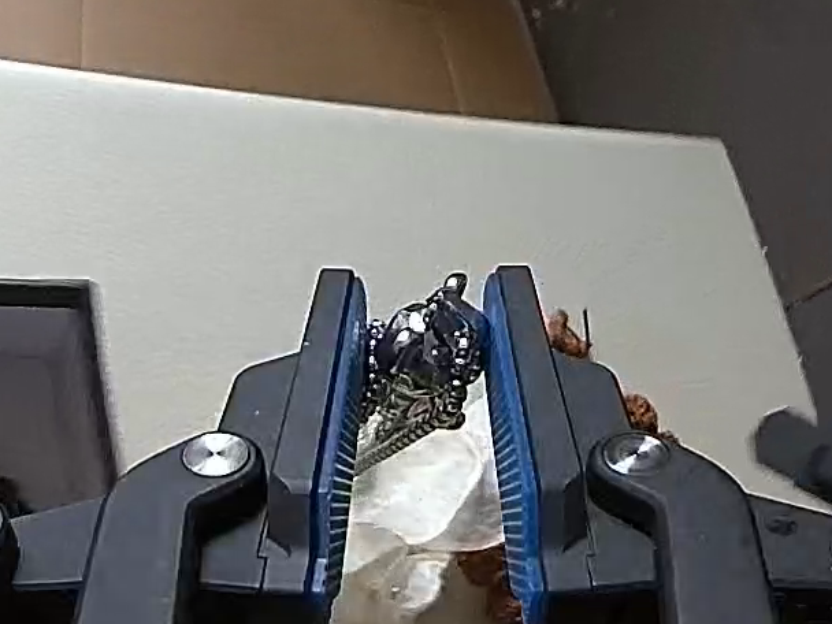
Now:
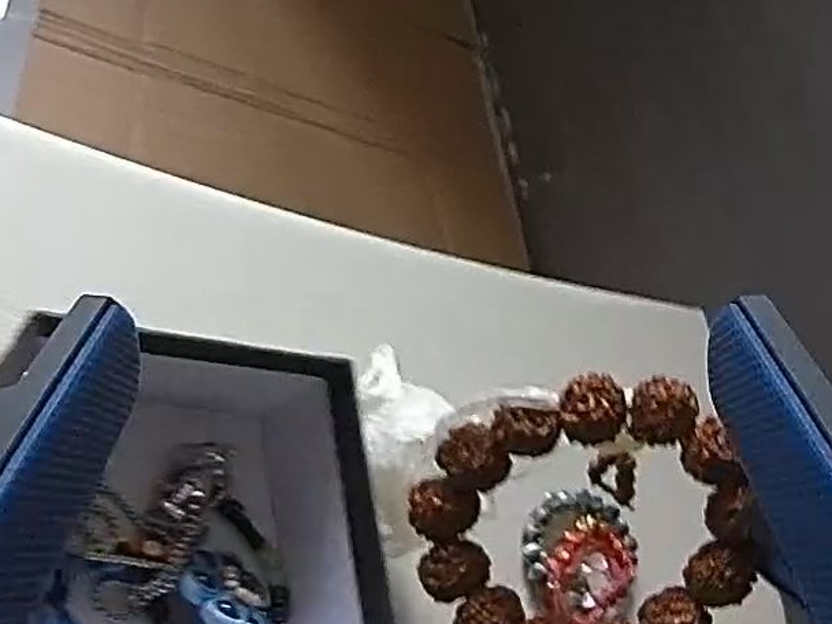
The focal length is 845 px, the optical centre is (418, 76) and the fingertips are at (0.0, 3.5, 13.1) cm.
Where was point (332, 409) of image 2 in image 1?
[85, 344]
